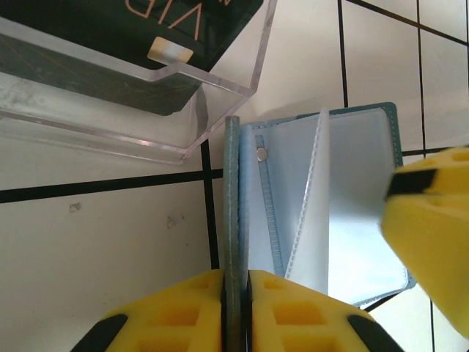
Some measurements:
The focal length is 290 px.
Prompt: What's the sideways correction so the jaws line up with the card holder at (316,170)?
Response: 3.7 cm to the right.

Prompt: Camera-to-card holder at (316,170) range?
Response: 13.3 cm.

